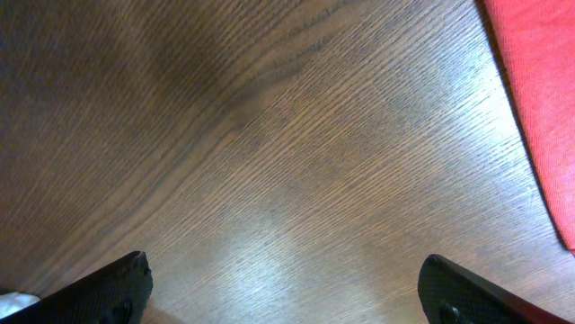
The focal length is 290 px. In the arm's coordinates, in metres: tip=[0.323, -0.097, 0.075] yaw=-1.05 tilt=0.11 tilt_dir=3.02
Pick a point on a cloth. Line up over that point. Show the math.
Cloth: pixel (534, 22)
Where the gripper would land: (295, 148)
Gap right in the picture ≈ 0.102 m
Gap up in the picture ≈ 0.067 m
Picture right, in the arm's axes = (cos(yaw), sin(yaw)) = (cos(-1.05), sin(-1.05)) = (0.498, -0.867)
Picture up, in the arm's axes = (-sin(yaw), cos(yaw)) = (0.867, 0.498)
Move = gap right * picture right + gap up * picture up = 0.102 * (0.498, -0.867) + 0.067 * (0.867, 0.498) = (0.109, -0.055) m
Goal = tip + move = (0.323, -0.097) + (0.109, -0.055) = (0.432, -0.152) m
Distance to move = sqrt(0.109^2 + (-0.055)^2) = 0.122 m
Already lined up (within 0.02 m)? 0.122 >= 0.02, so no
